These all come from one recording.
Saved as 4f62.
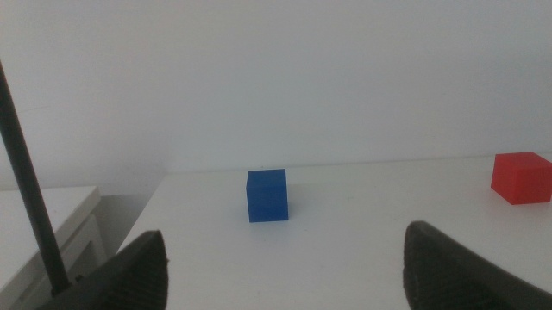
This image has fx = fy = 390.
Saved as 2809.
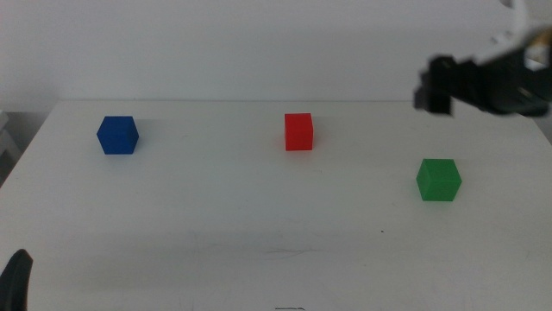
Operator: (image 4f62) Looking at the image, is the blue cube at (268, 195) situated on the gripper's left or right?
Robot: Hmm, left.
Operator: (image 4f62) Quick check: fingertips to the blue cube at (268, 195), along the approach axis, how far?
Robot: Close to 34.2 centimeters.
